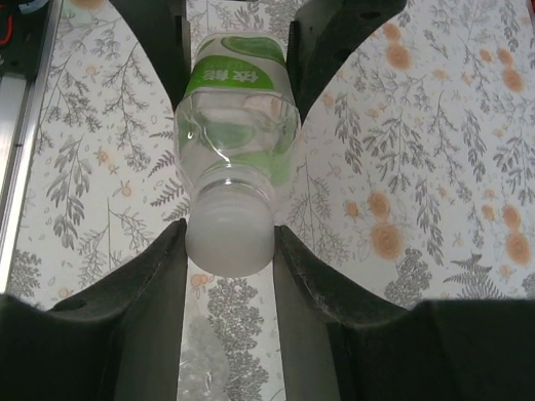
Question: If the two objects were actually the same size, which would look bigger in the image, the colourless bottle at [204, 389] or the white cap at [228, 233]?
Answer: The white cap

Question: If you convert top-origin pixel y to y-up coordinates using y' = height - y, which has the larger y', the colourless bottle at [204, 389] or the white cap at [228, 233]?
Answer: The white cap

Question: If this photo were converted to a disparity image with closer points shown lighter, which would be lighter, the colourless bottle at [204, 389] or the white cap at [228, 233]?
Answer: The white cap

